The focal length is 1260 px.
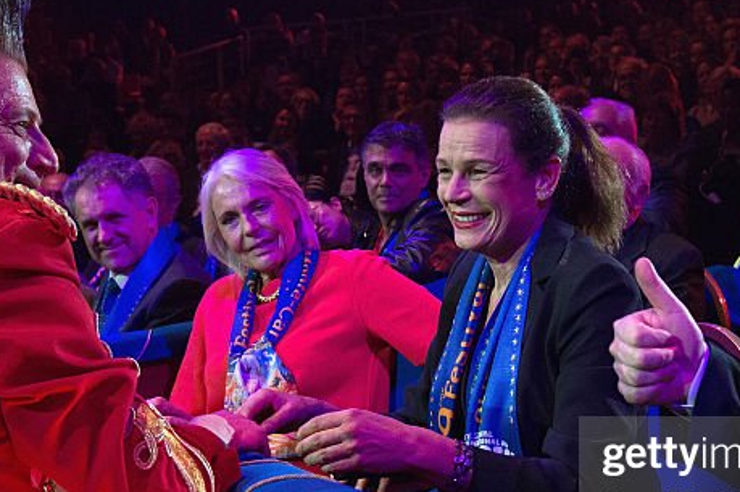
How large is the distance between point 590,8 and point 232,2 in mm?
6190

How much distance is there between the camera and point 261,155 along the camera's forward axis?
390cm

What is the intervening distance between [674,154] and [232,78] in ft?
28.6

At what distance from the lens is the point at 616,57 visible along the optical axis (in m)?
9.20

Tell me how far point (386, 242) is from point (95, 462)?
10.3 feet

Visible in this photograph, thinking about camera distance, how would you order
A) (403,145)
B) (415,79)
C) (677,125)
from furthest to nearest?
(415,79) > (677,125) > (403,145)

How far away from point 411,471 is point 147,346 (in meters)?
2.91

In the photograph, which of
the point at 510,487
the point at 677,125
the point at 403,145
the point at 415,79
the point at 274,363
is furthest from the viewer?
the point at 415,79

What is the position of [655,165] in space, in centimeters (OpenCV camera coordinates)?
(126, -36, 555)

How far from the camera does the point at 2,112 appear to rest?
6.48ft

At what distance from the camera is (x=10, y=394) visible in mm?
1666

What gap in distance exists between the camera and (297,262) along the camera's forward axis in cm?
367

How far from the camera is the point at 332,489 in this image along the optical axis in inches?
65.6

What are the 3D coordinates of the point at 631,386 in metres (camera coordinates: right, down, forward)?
(0.34, 0.19, 1.65)

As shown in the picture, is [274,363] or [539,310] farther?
[274,363]

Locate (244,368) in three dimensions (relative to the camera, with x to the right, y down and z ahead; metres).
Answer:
(-0.33, 0.32, 3.29)

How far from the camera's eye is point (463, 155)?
250 centimetres

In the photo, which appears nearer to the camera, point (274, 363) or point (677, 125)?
point (274, 363)

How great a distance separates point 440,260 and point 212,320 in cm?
107

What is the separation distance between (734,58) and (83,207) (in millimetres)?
4286

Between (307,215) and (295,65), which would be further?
(295,65)

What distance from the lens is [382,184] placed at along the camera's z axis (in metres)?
4.60

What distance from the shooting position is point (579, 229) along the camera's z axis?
8.47 feet
